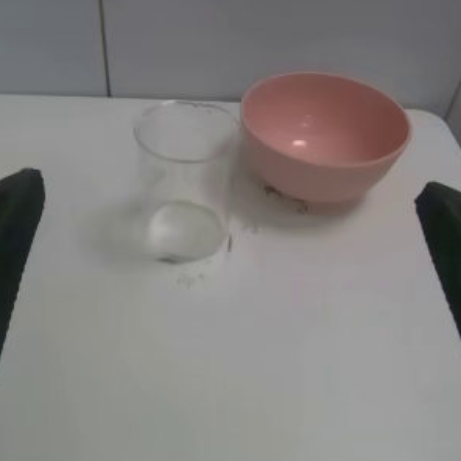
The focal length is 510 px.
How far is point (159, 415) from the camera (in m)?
0.322
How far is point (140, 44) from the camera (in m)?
0.545
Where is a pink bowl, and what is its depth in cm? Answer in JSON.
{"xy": [324, 125], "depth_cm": 50.5}
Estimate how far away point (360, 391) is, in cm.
33.7
